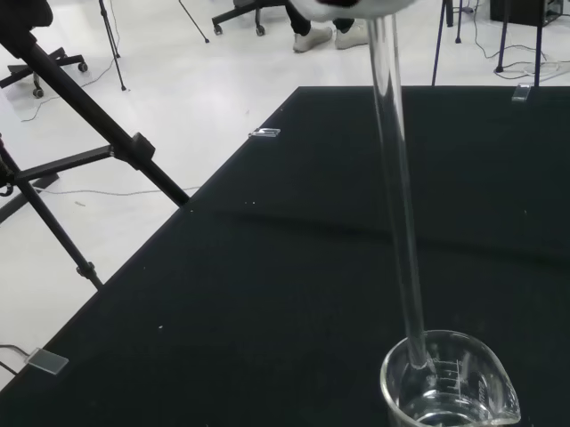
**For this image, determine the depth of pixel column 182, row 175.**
approximately 220 centimeters

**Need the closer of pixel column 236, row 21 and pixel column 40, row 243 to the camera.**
pixel column 40, row 243

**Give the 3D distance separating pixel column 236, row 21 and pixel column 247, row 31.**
approximately 27 centimeters

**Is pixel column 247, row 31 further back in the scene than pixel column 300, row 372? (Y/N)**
Y

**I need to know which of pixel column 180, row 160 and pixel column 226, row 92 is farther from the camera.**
pixel column 226, row 92

